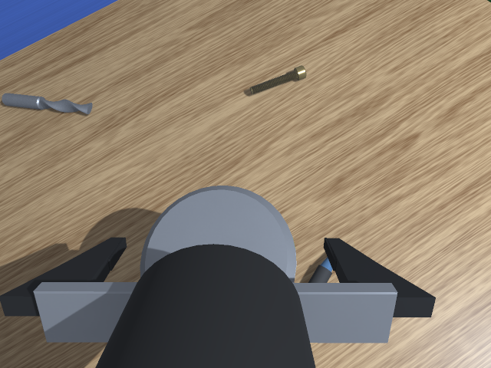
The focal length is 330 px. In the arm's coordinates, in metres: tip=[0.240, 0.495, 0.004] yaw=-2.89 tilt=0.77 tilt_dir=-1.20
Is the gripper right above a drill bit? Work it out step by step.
Drill bit: pixel (44, 103)
Where the gripper would land, going straight down: (246, 271)
Gap right in the image: about -0.205 m
Gap up in the image: about 0.166 m
Image right, in the arm's axes = (cos(yaw), sin(yaw)) = (cos(-2.89), sin(-2.89)) = (-0.969, -0.249)
Image up, in the arm's axes = (-sin(yaw), cos(yaw)) = (0.249, -0.969)
Move = gap right * image right + gap up * image up = -0.205 * (-0.969, -0.249) + 0.166 * (0.249, -0.969) = (0.240, -0.110) m
Goal = tip + move = (0.240, 0.495) + (0.240, -0.110) = (0.480, 0.385) m
Distance to move = sqrt(0.240^2 + (-0.110)^2) = 0.264 m
Lined up (within 0.02 m)? 0.264 >= 0.02, so no
